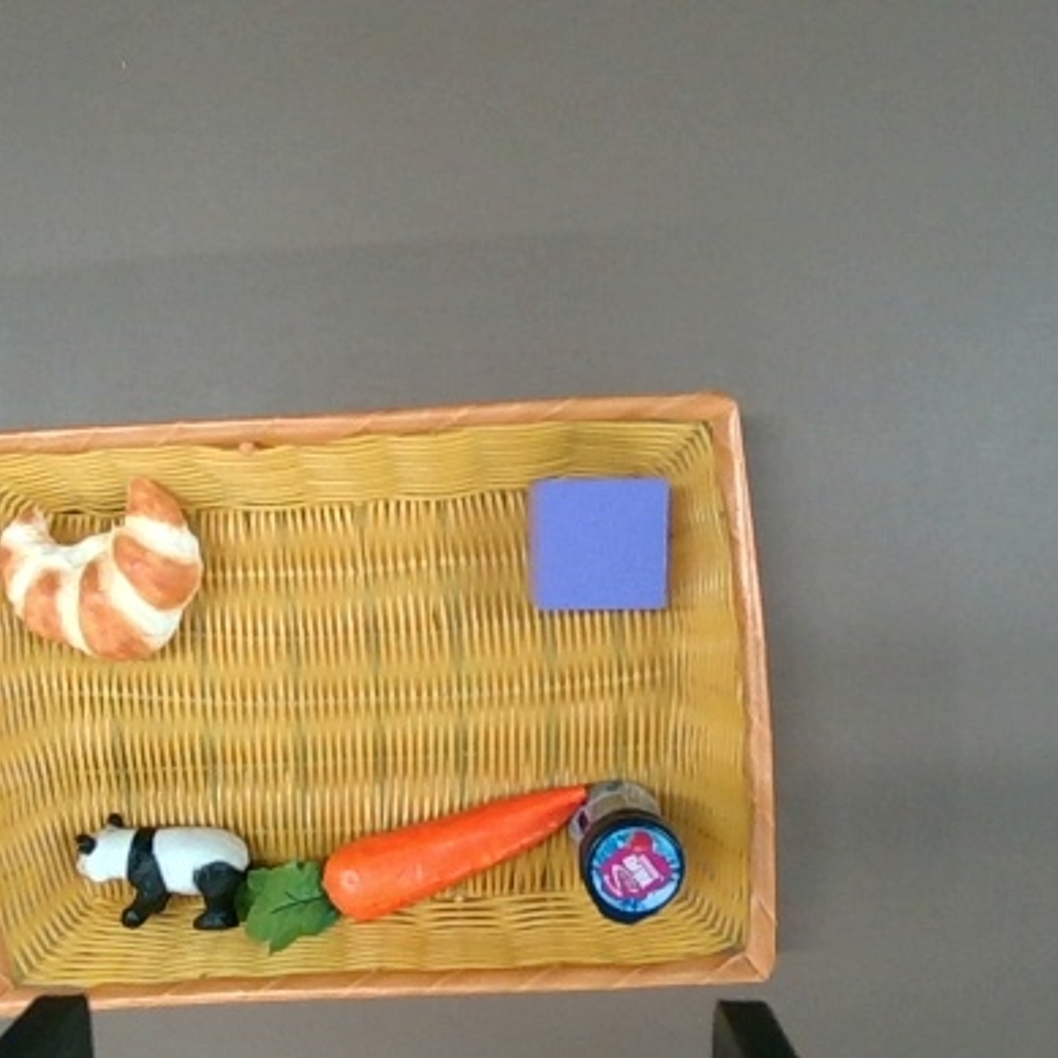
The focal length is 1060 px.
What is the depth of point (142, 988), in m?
0.52
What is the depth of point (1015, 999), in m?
0.58
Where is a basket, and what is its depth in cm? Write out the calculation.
Pixel: (365, 678)
Endpoints: (326, 416), (360, 995)
Size in pixels = √((360 - 326)² + (995 - 416)²) = 580 px
Real size ≈ 27.7 cm
Distance = focal length × real size / size in pixels = 1060 × 27.7 / 580 = 50.6 cm
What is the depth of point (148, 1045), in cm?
58.7
